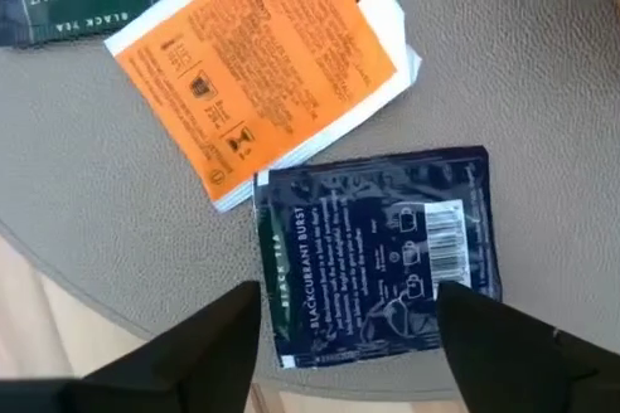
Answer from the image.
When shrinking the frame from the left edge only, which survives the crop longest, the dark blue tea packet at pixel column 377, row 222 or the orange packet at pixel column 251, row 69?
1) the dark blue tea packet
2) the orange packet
1) the dark blue tea packet
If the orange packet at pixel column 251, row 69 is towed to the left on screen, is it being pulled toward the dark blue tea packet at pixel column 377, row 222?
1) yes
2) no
2) no
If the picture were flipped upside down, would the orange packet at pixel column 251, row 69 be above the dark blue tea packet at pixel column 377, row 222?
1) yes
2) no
2) no
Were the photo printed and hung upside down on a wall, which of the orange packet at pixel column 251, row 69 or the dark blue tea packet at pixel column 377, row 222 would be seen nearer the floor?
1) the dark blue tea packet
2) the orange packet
2) the orange packet
